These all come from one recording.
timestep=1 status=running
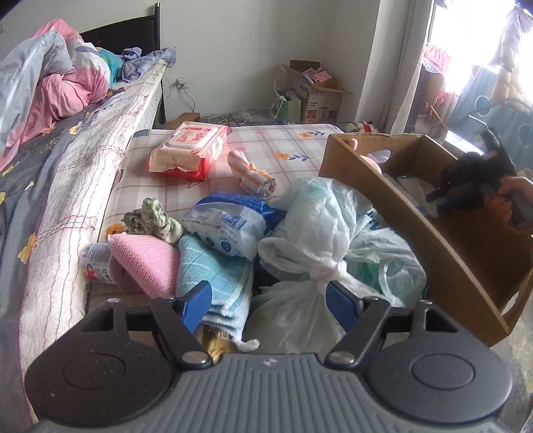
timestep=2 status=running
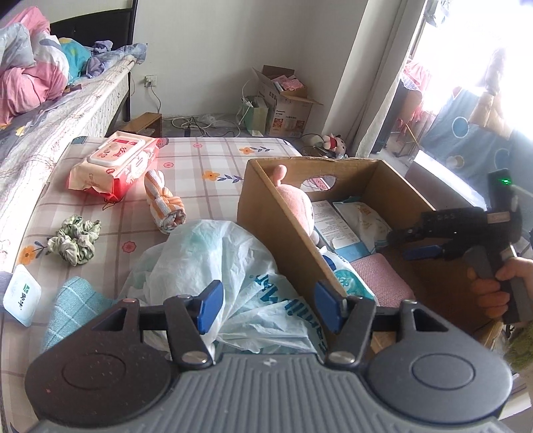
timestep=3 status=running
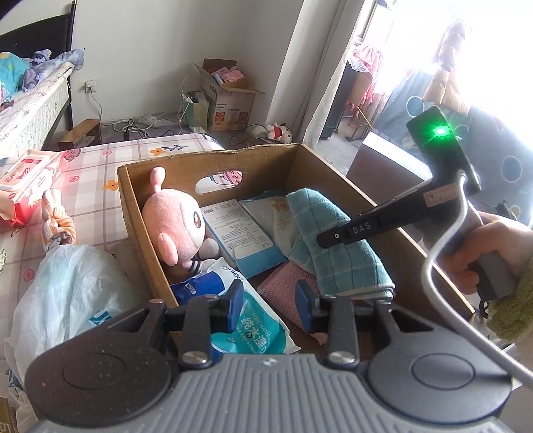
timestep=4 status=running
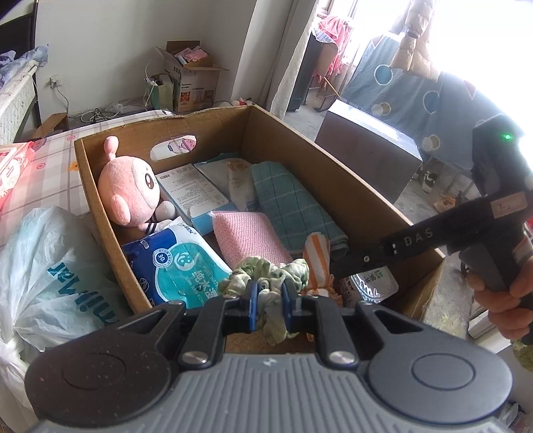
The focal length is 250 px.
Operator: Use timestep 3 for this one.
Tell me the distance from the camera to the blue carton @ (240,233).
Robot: about 0.35 metres
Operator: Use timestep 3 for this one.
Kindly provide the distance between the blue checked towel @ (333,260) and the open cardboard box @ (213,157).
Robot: about 0.20 metres
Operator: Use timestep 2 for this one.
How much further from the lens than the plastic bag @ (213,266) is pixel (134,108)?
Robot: about 1.34 metres
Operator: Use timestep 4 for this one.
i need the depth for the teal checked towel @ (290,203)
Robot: about 0.34 metres
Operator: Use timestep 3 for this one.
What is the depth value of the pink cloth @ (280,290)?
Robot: about 0.27 metres
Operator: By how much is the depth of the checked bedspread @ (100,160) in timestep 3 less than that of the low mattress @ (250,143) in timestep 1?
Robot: 0.15 metres
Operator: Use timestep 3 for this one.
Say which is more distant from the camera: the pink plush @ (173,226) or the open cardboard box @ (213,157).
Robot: the open cardboard box
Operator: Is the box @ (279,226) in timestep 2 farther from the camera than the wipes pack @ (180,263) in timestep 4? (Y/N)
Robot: Y
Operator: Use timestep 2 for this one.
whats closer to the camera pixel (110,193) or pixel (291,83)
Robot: pixel (110,193)
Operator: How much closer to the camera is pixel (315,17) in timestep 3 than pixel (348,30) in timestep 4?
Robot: 0.78 metres
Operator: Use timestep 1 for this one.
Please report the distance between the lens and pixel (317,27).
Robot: about 1.48 metres
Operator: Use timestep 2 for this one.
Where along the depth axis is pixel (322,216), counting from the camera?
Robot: about 0.42 metres
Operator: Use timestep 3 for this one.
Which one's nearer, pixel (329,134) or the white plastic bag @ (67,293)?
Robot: the white plastic bag @ (67,293)
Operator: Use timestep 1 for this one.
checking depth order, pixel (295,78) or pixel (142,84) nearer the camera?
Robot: pixel (142,84)
